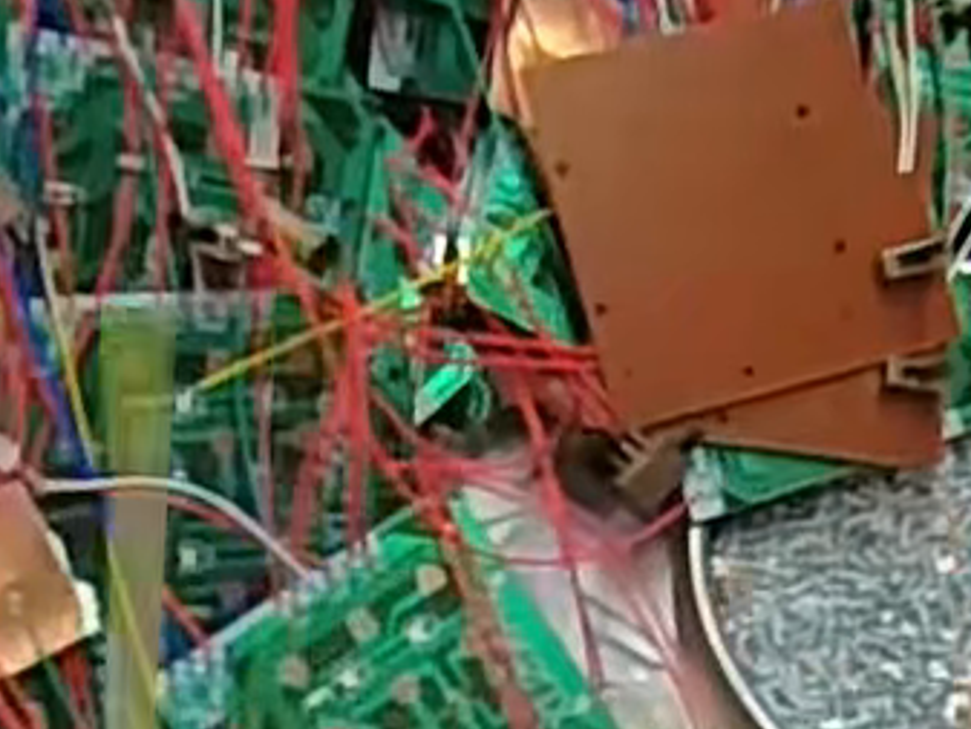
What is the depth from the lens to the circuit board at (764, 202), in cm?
39.4
